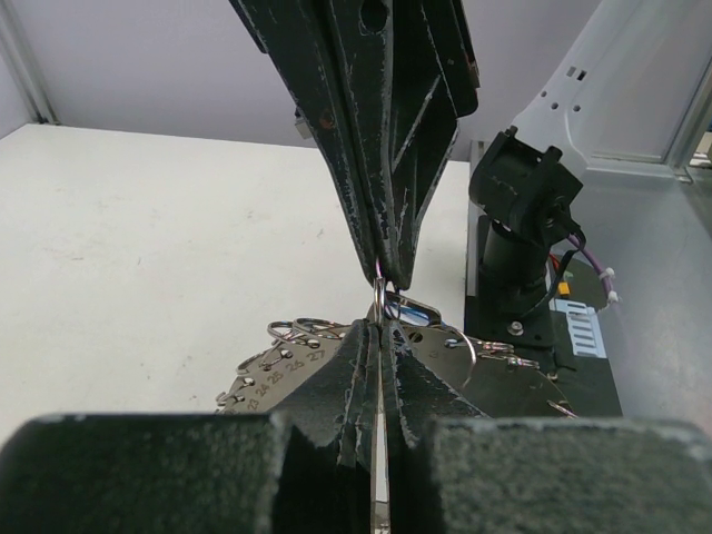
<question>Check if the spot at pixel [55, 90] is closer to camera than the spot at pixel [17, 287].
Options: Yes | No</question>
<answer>No</answer>
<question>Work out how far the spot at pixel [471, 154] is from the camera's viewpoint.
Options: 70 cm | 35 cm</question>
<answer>70 cm</answer>
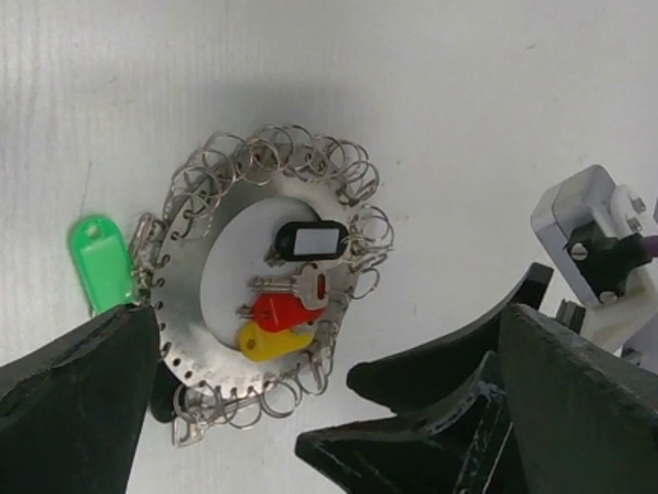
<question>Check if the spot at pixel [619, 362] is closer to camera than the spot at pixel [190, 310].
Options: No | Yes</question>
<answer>Yes</answer>
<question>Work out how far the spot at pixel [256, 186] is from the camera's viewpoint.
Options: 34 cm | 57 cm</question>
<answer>34 cm</answer>
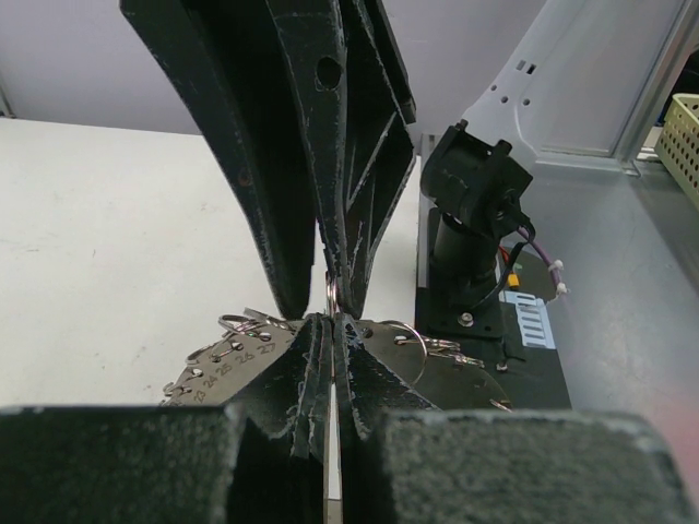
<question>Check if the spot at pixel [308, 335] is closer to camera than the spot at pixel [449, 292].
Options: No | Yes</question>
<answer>Yes</answer>
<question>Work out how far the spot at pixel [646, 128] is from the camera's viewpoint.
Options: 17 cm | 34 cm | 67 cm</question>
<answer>67 cm</answer>
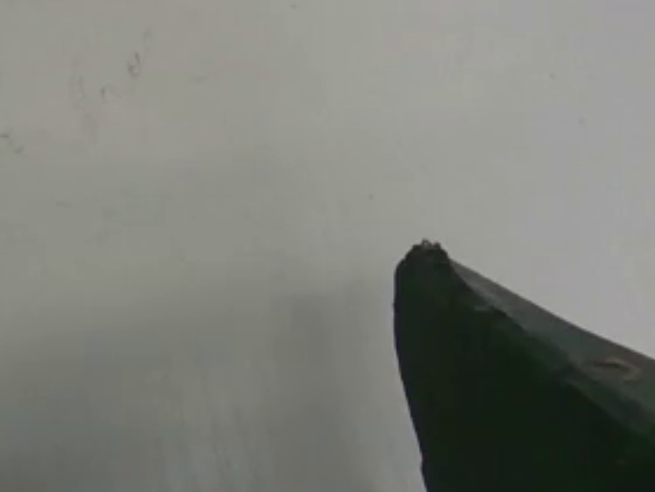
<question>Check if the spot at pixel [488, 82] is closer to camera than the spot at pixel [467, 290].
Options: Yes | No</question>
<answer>No</answer>
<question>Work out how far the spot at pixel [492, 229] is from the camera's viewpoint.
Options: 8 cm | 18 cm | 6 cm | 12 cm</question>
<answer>18 cm</answer>
